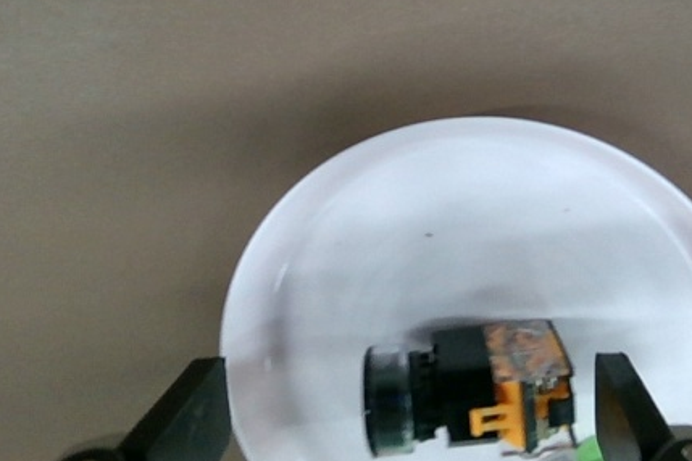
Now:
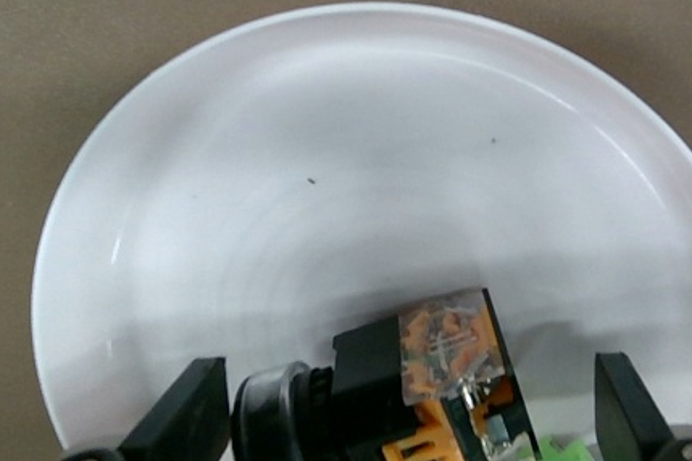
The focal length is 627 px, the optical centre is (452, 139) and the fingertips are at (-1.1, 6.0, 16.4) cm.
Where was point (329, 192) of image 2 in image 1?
[441, 243]
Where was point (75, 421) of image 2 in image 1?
[238, 379]
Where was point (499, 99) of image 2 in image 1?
[570, 181]
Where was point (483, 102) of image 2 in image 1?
[557, 183]
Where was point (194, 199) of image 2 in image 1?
[340, 242]
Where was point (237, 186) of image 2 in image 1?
[373, 235]
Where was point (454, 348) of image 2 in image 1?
[528, 354]
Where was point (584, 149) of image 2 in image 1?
[631, 217]
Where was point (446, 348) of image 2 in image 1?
[521, 353]
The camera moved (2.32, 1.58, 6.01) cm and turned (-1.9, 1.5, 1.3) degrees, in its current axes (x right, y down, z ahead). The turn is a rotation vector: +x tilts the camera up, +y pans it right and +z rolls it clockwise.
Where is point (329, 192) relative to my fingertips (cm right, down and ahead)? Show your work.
Match in image 1: (441, 243)
Lens distortion: small
With the camera's turn undone = (441, 243) rotated by (1.9, -1.5, -1.3) degrees = (427, 222)
Shift in x = 427 - 329 = 98 px
Pixels from centre = 427 - 452 = -25 px
Depth = (focal length * move right - pixels from centre * move ahead) / shift = (627 * 2.32 - (-25) * 6.01) / 98 = (1454.64 - (-150.25)) / 98 = 1604.89 / 98 = 16.4 cm
Right of the camera = (x - centre x) * depth / focal length = (329 - 452) * 16.4 / 627 = -3.2 cm
Down from the camera = (y - centre y) * depth / focal length = (192 - 139) * 16.4 / 627 = 1.4 cm
From the fingertips = (right, down, depth) - fingertips = (-3.2, 1.4, 16.4) - (-1.1, 6.0, 16.4) = (-2.1, -4.6, 0.0) cm
Between the fingers? no
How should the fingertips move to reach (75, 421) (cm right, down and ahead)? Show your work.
Match in image 1: (238, 379)
Lens distortion: small
With the camera's turn undone = (238, 379) rotated by (1.9, -1.5, -1.3) degrees = (228, 362)
Shift in x = 228 - 75 = 153 px
Pixels from centre = 228 - 452 = -224 px
Depth = (focal length * move right - pixels from centre * move ahead) / shift = (627 * 2.32 - (-224) * 6.01) / 153 = (1454.64 - (-1346.24)) / 153 = 2800.88 / 153 = 18.3 cm
Right of the camera ≈ -11.2 cm
Down from the camera ≈ 8.4 cm
From the fingertips = (right, down, depth) - fingertips = (-11.2, 8.4, 18.3) - (-1.1, 6.0, 16.4) = (-10.1, 2.4, 1.9) cm
Between the fingers? no
